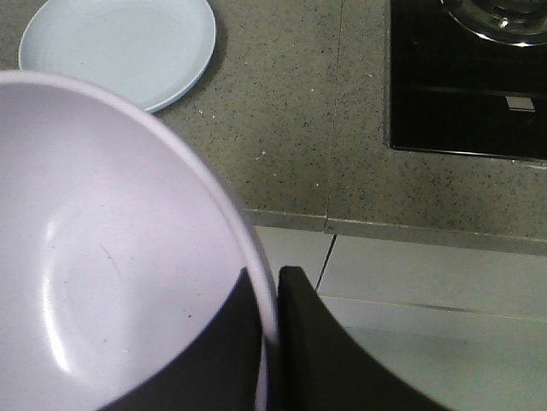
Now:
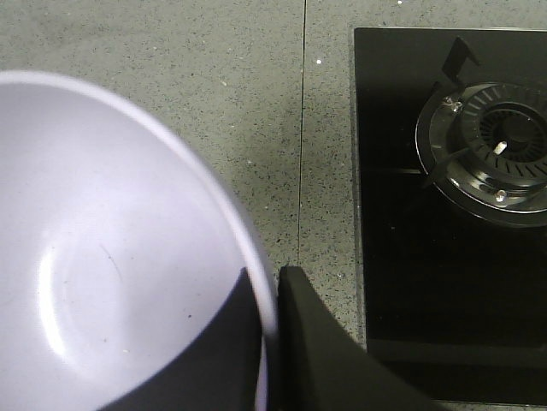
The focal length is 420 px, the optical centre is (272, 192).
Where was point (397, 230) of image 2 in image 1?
[419, 43]
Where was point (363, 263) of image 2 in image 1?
[390, 62]
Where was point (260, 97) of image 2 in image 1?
out of view
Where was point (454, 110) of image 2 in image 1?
out of view
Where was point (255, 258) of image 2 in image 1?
moved
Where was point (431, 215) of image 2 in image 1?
[447, 34]
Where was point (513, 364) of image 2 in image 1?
[504, 127]
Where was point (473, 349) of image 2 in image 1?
[472, 117]
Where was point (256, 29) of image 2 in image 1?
out of view
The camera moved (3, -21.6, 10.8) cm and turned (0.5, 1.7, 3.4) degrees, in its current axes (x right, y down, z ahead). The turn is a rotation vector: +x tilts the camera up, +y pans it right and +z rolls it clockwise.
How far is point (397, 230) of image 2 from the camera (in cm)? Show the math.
In image 1: (419, 43)
Lens distortion: small
Without the rotation = (419, 43) rotated by (-0.5, -1.7, -3.4) degrees = (396, 41)
Parallax in y = 41 - 230 = -189 px
Pixels from centre = 41 - 192 = -151 px
Depth = (focal length · move down - pixels from centre · move ahead) / parallax = (420 · (-21.6) - (-151) · 10.8) / (-189) = (-9072 - (-1630.8)) / (-189) = -7441.2 / (-189) = 39.4 cm
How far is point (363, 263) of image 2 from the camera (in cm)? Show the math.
In image 1: (390, 62)
Lens distortion: small
Without the rotation = (390, 62) rotated by (-0.5, -1.7, -3.4) degrees = (369, 61)
Parallax in y = 61 - 263 = -202 px
Pixels from centre = 61 - 192 = -131 px
Depth = (focal length · move down - pixels from centre · move ahead) / parallax = (420 · (-21.6) - (-131) · 10.8) / (-202) = (-9072 - (-1414.8)) / (-202) = -7657.2 / (-202) = 37.9 cm
